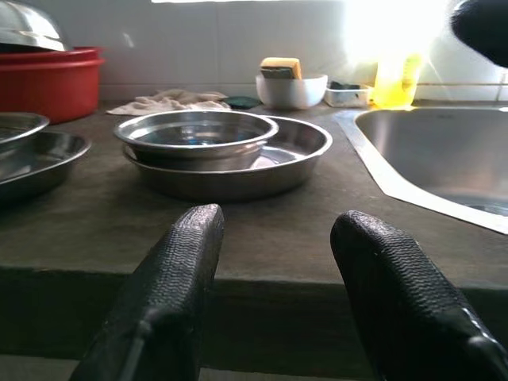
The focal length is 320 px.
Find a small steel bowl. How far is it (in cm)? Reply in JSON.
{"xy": [230, 128], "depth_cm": 33.3}
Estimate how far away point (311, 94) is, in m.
0.580
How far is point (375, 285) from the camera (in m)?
0.072
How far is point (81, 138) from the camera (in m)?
0.326
